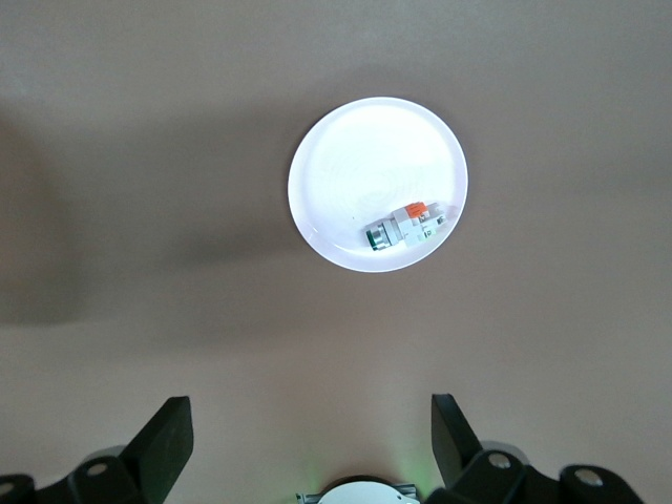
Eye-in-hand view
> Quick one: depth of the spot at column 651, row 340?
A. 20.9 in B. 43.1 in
A. 20.9 in
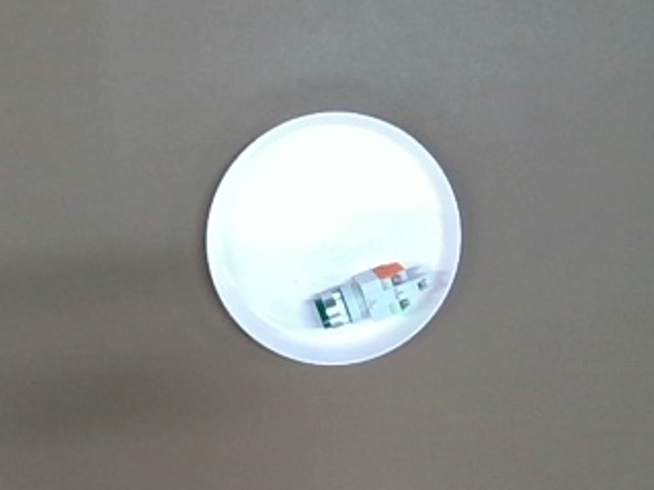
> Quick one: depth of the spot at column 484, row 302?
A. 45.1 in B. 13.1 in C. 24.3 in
C. 24.3 in
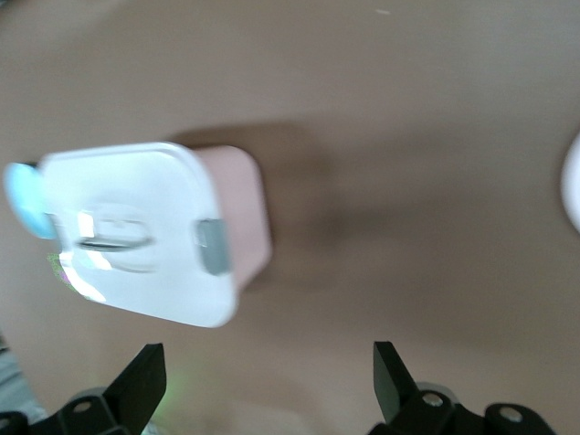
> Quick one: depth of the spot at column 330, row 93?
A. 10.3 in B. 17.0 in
B. 17.0 in
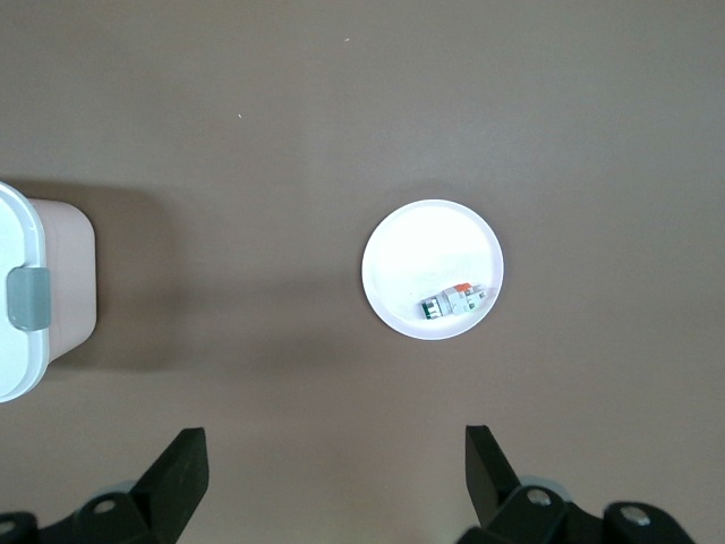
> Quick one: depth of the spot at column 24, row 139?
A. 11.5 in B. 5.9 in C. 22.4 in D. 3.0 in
C. 22.4 in
